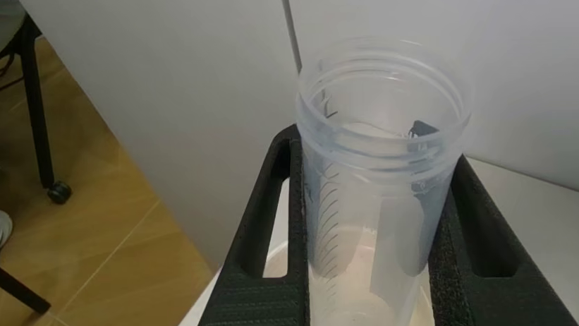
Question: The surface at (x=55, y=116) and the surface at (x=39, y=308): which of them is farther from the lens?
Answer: surface at (x=55, y=116)

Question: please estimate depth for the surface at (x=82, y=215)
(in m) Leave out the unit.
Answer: 1.43

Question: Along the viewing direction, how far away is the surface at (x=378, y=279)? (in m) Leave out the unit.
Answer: 0.11

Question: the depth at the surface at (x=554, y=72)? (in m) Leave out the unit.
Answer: 0.24

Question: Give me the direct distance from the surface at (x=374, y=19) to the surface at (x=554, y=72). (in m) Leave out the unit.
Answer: 0.11

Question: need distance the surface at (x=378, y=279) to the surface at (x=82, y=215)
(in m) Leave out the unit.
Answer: 1.48

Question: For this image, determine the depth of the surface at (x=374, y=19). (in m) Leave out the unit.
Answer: 0.28

